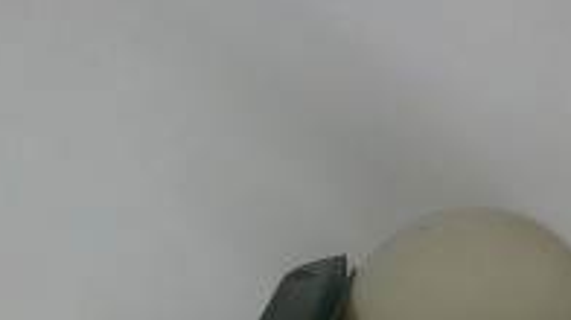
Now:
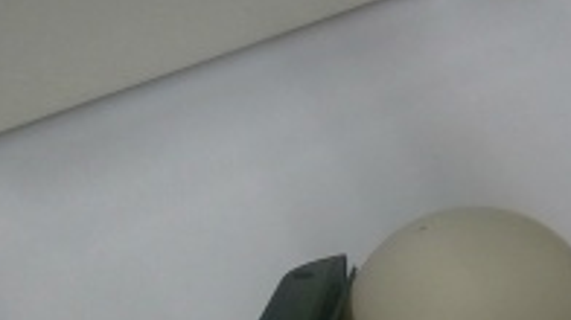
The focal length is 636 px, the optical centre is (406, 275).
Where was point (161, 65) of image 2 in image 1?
out of view
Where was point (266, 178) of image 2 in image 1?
out of view
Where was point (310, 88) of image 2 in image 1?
out of view
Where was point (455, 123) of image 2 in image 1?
out of view
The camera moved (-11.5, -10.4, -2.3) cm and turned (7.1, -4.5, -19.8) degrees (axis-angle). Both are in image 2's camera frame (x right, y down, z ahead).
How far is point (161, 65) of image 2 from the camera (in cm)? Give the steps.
Same point in image 1: out of view, so can't triangulate
Estimated depth ≈ 27.8 cm
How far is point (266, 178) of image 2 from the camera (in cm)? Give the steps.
Same point in image 1: out of view, so can't triangulate
Estimated depth ≈ 28.6 cm
